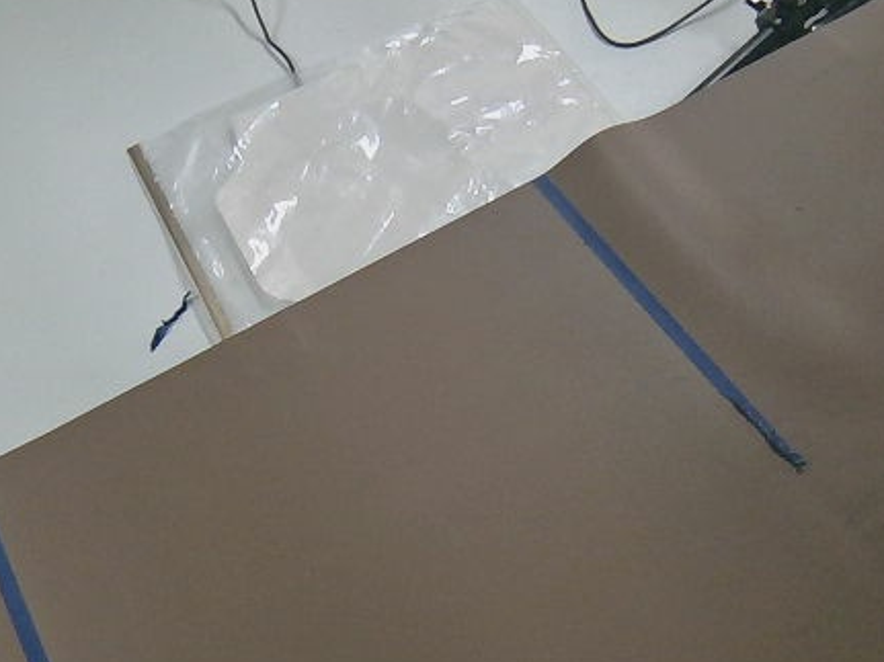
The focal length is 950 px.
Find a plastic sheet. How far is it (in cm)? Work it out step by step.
Position in the image: (298, 187)
Endpoints: (187, 239), (558, 49)
Size in the image = √((558 - 187)² + (239 - 49)²) = 417 px
Actual size ≈ 36.3 cm
Distance from the camera = focal length · actual size / size in the image = 950 · 36.3 / 417 = 82.7 cm
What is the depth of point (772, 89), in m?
0.649
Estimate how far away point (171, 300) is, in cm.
73.6
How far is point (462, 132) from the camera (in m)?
0.797
